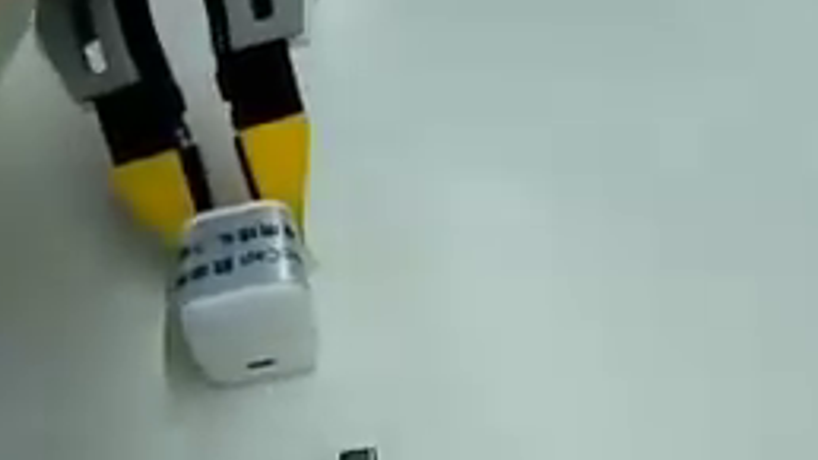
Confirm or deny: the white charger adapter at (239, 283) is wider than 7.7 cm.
No
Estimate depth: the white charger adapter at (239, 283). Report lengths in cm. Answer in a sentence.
The camera is separated from the white charger adapter at (239, 283) by 16.7 cm.
